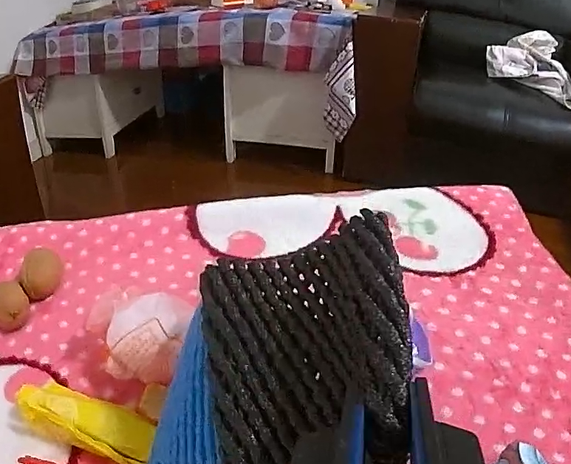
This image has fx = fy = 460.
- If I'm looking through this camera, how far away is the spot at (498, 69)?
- Depth: 1.253 m.
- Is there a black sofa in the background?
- Yes, at the upper right.
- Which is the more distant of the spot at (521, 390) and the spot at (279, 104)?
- I'd go with the spot at (279, 104).
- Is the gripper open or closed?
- It looks closed on something.
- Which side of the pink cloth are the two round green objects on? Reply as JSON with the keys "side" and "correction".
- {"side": "left", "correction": "The two round objects are brown, not green."}
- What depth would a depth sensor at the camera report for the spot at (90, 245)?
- Maybe 0.346 m.
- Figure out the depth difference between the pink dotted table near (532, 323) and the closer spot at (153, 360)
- 0.047 m farther.
